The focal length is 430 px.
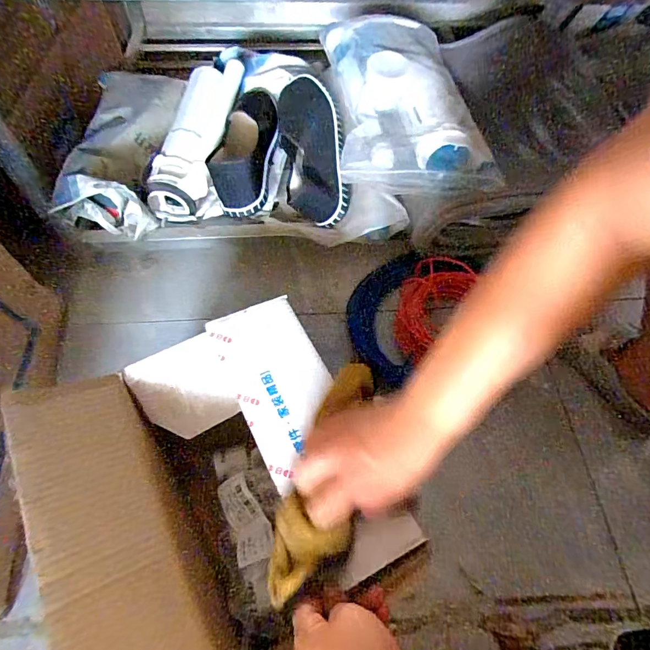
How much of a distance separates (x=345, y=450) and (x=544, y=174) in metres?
0.49

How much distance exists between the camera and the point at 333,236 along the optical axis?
0.67 m

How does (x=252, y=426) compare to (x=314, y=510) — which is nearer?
(x=314, y=510)

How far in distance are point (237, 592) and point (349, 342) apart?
1.214 feet

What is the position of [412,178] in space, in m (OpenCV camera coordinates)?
(0.124, -0.206, 0.604)

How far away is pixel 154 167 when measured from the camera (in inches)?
26.33

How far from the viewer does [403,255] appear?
2.200 feet

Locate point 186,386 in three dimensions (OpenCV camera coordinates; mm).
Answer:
(-154, 69, 476)

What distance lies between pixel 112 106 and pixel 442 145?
1.760 ft

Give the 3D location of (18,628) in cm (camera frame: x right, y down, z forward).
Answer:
(-34.8, 34.5, 48.3)

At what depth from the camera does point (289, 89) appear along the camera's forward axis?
72.0 cm

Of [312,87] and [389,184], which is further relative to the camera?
[312,87]

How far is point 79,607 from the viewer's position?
32.8 cm

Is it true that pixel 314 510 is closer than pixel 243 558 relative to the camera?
Yes

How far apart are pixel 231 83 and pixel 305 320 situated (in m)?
0.46

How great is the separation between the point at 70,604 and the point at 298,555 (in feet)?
0.58

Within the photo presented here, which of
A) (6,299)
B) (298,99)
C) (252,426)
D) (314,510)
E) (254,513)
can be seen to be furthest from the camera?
(298,99)

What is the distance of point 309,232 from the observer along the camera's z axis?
0.68m

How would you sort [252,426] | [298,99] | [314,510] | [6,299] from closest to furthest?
[314,510]
[252,426]
[6,299]
[298,99]

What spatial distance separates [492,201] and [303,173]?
11.44 inches

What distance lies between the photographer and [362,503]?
0.35m

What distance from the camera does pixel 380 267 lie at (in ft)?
2.23

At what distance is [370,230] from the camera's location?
0.66m
